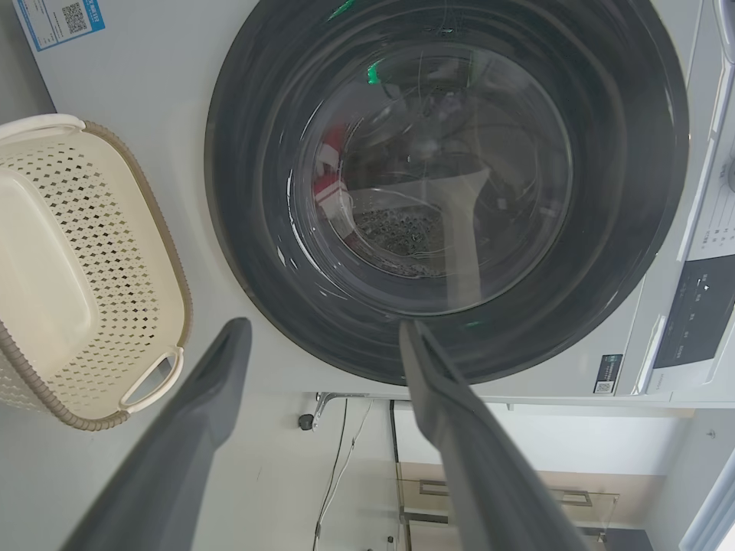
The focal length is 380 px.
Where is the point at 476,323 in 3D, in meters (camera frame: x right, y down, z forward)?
(0.128, 0.059, 0.453)

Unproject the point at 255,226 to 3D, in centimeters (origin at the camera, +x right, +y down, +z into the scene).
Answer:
(-12.4, -5.3, 40.5)

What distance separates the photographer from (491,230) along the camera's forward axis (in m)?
0.45

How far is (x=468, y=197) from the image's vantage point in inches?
17.55

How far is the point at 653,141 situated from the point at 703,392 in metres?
0.35

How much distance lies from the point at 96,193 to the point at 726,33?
601mm

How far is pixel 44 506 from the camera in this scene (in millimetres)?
376

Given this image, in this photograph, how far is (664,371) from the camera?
475mm

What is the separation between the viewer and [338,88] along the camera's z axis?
38.3 cm

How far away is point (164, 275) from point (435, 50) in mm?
379

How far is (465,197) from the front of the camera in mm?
447

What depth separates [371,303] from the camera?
1.585ft

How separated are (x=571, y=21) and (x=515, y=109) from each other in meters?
0.08

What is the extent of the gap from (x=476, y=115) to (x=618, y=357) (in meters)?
0.33

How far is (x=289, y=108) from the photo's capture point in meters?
0.37

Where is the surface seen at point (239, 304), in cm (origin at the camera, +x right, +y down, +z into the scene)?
(-16.7, 4.0, 47.0)

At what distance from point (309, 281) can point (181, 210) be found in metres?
0.17

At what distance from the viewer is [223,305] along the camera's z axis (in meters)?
0.47

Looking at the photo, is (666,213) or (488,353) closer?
(666,213)

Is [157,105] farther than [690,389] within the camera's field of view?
No
